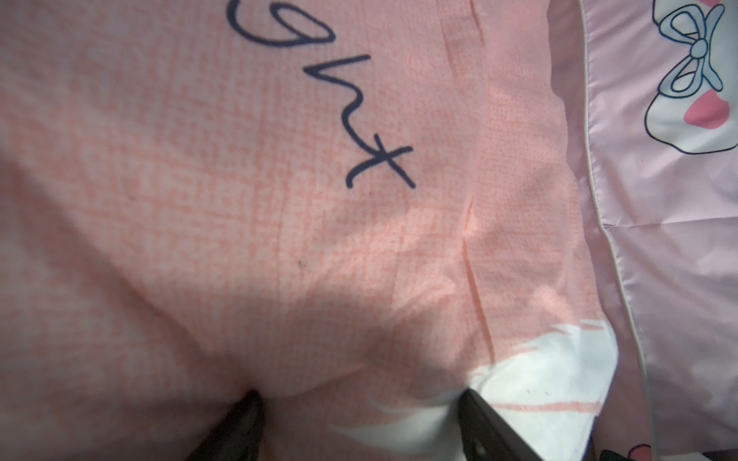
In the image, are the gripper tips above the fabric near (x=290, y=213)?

No.

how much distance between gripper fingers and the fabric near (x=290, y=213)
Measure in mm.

The gap is 66 millimetres.

